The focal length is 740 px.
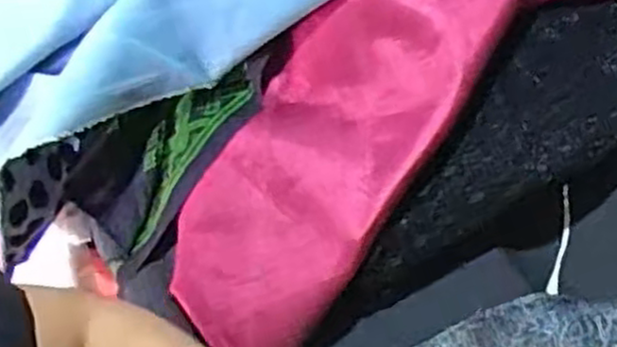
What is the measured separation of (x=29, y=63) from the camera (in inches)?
20.15

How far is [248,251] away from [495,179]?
0.169m

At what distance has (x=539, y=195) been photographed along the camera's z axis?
50.7 centimetres

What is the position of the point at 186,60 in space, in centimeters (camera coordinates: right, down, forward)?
(-7.8, -7.6, 49.8)

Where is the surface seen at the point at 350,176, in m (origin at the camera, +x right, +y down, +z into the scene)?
(0.029, 0.001, 0.494)

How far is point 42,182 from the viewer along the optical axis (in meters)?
0.514

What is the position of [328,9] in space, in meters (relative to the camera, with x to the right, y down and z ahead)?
(0.015, -0.116, 0.519)

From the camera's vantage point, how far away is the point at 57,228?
1.920 feet

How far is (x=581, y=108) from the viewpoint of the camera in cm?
52.4

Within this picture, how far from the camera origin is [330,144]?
1.660 feet

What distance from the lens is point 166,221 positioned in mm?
526

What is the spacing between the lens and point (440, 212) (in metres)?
0.484

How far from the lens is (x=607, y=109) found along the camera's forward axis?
1.710 feet

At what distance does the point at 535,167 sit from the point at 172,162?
249mm

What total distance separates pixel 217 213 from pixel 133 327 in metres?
0.123
